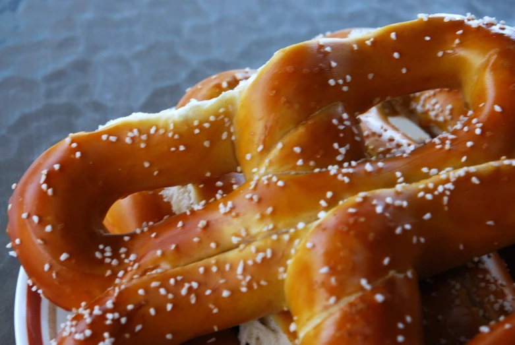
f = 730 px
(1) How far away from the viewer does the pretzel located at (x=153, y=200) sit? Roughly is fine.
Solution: 10 inches.
